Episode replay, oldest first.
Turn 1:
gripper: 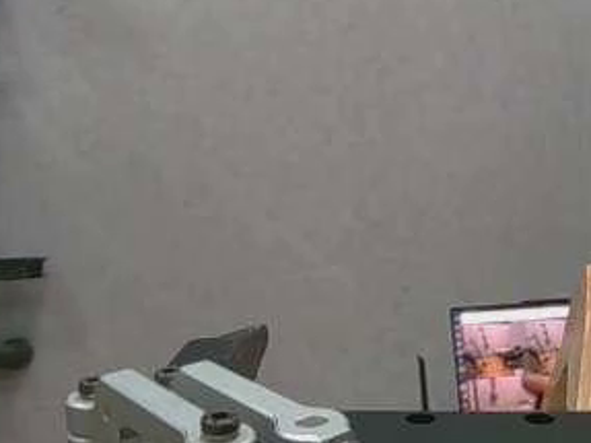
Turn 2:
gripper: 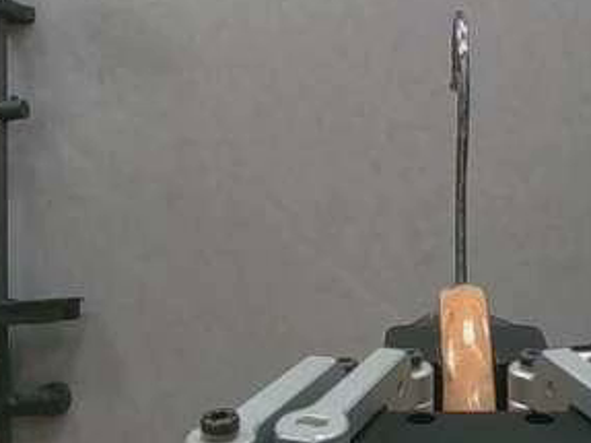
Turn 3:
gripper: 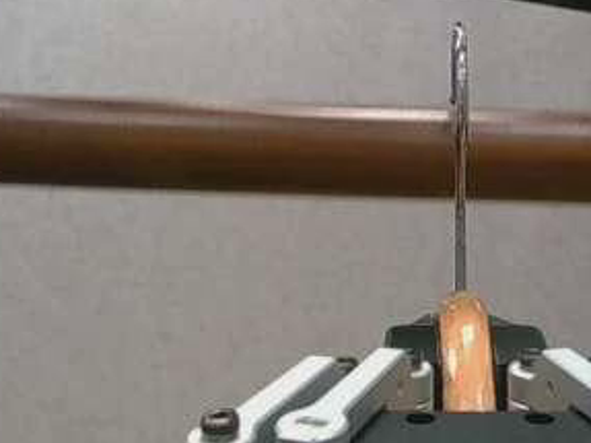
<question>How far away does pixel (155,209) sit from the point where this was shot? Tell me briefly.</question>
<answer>1.80 m.</answer>
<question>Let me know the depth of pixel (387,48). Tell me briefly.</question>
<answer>It's 2.00 m away.</answer>
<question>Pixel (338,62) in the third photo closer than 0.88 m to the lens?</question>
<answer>No.</answer>
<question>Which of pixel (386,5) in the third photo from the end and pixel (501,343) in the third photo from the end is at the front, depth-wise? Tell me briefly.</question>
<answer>Pixel (501,343) in the third photo from the end is nearer.</answer>
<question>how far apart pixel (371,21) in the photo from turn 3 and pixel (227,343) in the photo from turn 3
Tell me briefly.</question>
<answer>~0.85 m</answer>
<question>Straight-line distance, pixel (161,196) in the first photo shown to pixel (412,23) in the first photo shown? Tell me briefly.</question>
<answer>Looks like 0.60 m.</answer>
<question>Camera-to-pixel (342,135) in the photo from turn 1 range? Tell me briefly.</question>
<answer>The camera is 1.60 m from pixel (342,135) in the photo from turn 1.</answer>
